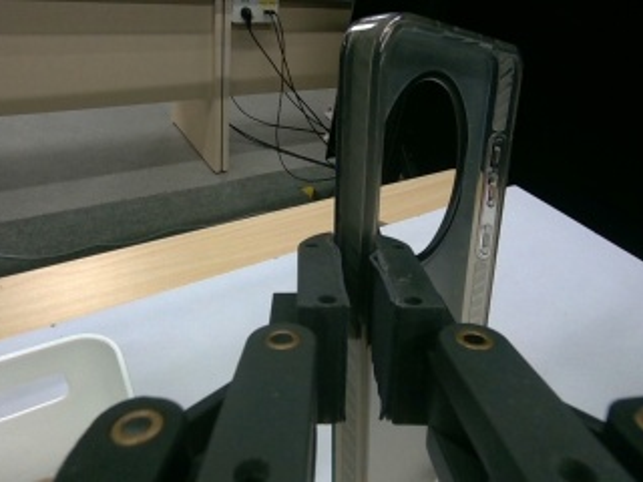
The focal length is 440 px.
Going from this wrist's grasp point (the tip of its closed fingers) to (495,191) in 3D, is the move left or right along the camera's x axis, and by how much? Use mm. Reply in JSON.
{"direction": "right", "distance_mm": 51}

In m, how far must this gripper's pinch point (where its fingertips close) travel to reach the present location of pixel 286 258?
0.333

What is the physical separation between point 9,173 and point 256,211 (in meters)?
0.984

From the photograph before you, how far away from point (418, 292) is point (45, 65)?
5.225 ft

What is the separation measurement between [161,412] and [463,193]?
0.122m

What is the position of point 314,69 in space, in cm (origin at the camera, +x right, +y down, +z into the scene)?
(-2.8, -68.4, 173.5)

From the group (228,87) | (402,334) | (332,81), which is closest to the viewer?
(402,334)

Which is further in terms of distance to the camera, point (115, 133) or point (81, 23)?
point (115, 133)

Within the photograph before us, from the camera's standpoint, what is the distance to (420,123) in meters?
1.444

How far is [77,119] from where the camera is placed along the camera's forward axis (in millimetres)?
2095

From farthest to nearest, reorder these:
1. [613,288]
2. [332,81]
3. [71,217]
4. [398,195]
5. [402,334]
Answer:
1. [332,81]
2. [71,217]
3. [398,195]
4. [613,288]
5. [402,334]

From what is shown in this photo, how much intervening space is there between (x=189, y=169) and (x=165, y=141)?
28.1 centimetres

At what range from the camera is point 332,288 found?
0.277ft

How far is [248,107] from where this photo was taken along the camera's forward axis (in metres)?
2.353

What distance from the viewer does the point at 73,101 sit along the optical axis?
4.629 ft

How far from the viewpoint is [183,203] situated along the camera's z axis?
163.7 cm

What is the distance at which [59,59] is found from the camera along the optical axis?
4.312 feet

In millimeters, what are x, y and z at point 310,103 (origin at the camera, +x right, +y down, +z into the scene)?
(-49, -613, 1941)

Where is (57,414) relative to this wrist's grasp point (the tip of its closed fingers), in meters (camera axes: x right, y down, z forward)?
(-0.155, 0.089, 0.125)

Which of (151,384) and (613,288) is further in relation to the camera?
(613,288)

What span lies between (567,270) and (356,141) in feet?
1.577

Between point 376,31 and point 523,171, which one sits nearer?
point 376,31

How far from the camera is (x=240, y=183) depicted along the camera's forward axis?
1792 mm

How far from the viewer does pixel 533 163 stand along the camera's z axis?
1156 mm

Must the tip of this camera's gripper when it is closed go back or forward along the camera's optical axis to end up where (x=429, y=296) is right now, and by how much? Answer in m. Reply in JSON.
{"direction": "back", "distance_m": 0.032}

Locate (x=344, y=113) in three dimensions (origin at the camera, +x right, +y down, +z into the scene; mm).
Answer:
(5, -28, 96)

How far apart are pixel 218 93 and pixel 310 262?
166.2cm
